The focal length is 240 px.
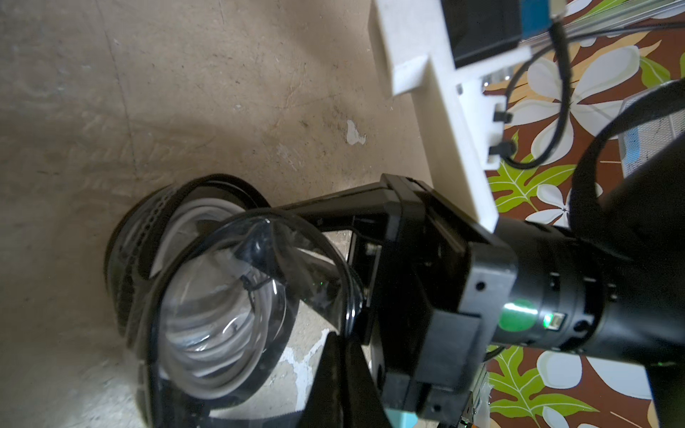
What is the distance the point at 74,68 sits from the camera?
0.289ft

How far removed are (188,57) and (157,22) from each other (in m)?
0.01

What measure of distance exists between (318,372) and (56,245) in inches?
3.95

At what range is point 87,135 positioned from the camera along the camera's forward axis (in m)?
0.09

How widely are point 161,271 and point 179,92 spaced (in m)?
0.08

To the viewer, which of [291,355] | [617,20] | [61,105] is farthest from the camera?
[617,20]

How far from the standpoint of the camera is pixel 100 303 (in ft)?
0.30

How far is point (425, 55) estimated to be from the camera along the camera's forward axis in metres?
0.08

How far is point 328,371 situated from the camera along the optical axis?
73 millimetres

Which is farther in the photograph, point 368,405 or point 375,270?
point 375,270

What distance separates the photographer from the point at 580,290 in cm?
9.5

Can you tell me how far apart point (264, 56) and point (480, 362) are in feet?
0.59

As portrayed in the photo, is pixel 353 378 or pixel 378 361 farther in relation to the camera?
pixel 378 361

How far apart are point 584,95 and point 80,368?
87.2cm

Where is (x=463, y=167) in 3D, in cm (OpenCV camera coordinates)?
(4.4, -1.5, 8.6)

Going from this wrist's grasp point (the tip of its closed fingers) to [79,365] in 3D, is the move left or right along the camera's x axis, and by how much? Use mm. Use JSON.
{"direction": "left", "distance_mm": 96}

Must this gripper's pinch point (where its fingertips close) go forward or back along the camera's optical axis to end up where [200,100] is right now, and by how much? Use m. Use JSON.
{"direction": "forward", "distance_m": 0.026}

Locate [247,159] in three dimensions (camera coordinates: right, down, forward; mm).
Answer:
(-54, -28, 140)

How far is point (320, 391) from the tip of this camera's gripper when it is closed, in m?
0.03

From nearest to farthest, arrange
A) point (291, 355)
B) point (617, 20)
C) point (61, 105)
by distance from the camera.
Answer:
point (61, 105), point (291, 355), point (617, 20)

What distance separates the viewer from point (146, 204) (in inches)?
3.97

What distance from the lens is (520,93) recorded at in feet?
2.10

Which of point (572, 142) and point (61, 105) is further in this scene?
point (572, 142)

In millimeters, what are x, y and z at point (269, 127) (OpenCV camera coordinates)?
(-45, -50, 151)

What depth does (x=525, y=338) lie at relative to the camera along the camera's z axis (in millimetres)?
98

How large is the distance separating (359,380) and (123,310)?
92 mm

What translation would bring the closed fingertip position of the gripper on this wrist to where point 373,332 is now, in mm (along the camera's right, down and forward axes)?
(14, -1, 11)
